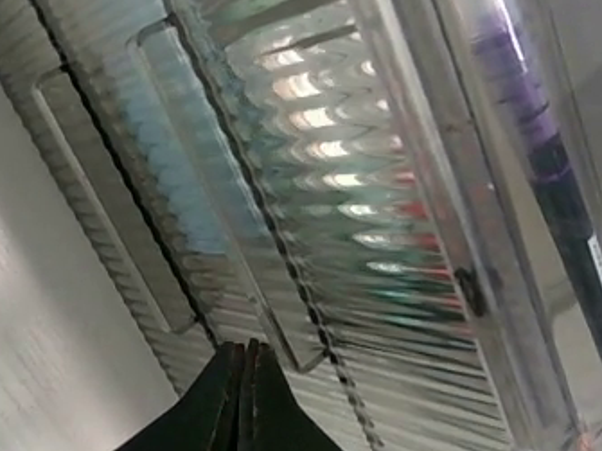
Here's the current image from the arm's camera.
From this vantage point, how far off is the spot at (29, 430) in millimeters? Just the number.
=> 207
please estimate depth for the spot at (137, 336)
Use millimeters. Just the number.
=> 227
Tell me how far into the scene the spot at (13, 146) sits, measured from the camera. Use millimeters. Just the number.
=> 203
